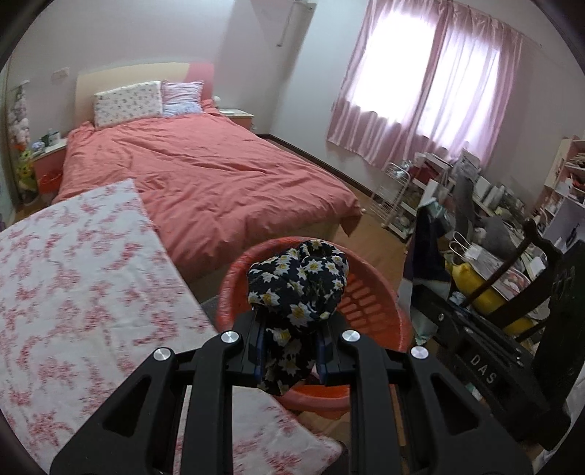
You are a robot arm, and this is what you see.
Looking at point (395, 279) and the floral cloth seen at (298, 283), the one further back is point (395, 279).
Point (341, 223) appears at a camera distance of 1.4 m.
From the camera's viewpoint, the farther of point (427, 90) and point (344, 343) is point (427, 90).
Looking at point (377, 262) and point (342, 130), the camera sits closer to point (377, 262).
